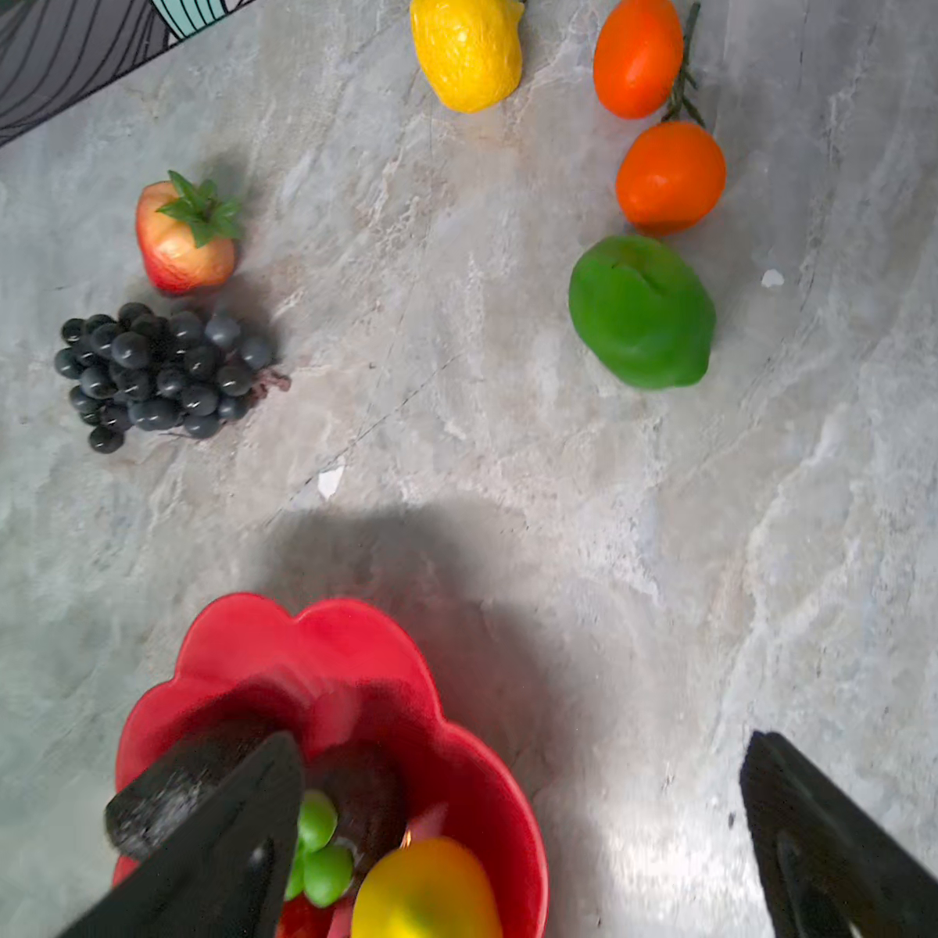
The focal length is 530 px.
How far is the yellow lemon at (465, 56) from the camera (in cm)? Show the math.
Actual size ≈ 4.9 cm
Opposite edges: (417, 56), (521, 56)
Apparent size = 521 - 417 = 104 px
Distance = focal length · actual size / apparent size = 530 · 4.9 / 104 = 25.0 cm
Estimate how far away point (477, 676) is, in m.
0.263
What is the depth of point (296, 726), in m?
0.298
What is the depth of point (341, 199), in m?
0.314
